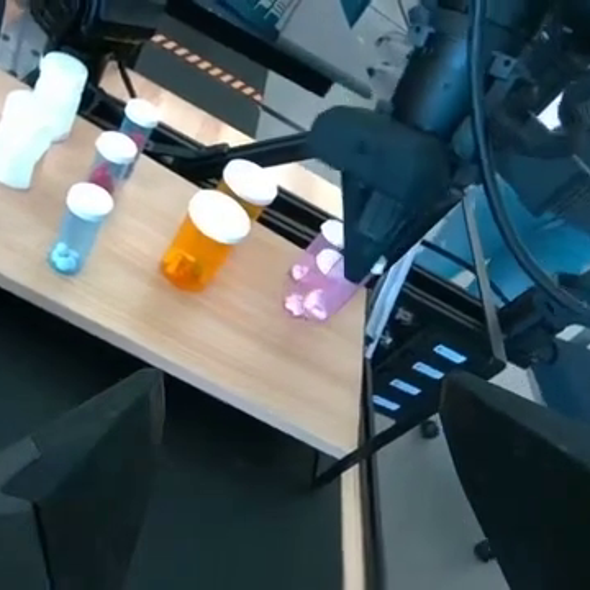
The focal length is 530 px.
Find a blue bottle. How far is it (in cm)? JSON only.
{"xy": [90, 202], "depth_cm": 31.9}
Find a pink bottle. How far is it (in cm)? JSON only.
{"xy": [330, 236], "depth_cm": 43.7}
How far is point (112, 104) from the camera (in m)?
0.54
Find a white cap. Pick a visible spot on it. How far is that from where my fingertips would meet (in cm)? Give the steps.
Where the fingertips would meet: pixel (306, 392), depth ≈ 11.0 cm
White cap: pixel (222, 220), depth ≈ 36.8 cm
Forward = object depth − fingertip depth = 36.8 − 11.0 = 25.8 cm
Right of the fingertips ≈ -3.4 cm
Down from the fingertips ≈ -7.4 cm
Total distance = √(forward² + right² + down²) = √(25.8² + (-3.4)² + (-7.4)²) = 27.1 cm
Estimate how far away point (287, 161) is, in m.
0.51
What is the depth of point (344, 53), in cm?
88.5
